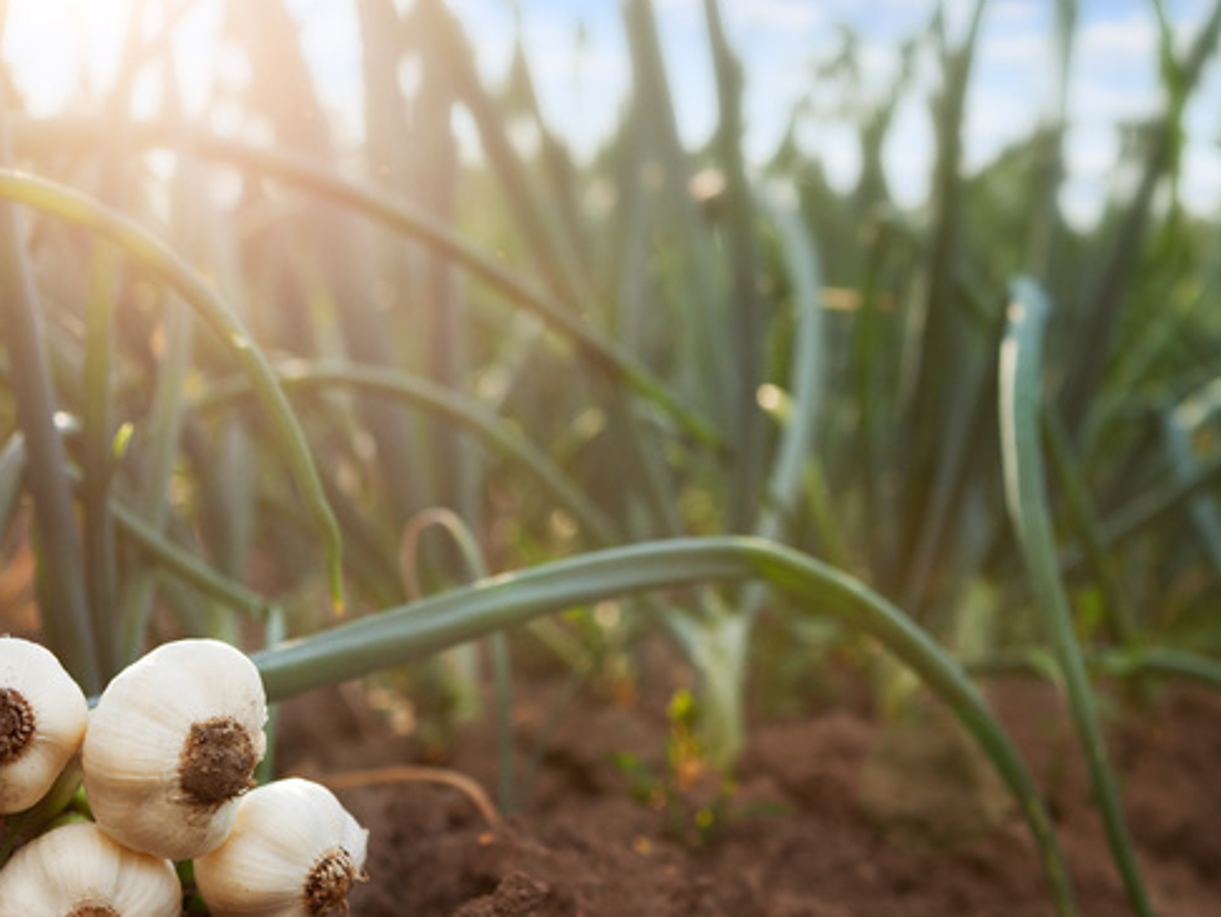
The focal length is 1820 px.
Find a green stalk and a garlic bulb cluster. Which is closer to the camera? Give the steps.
Green stalk: at (415, 232), depth ≈ 65.8 cm
Garlic bulb cluster: at (136, 805), depth ≈ 44.1 cm
Comparison: 44.1 < 65.8
Closer: garlic bulb cluster
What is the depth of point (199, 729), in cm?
44.3
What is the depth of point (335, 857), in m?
0.475
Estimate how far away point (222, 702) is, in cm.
44.9
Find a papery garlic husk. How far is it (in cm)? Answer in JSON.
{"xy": [174, 747], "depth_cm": 44.0}
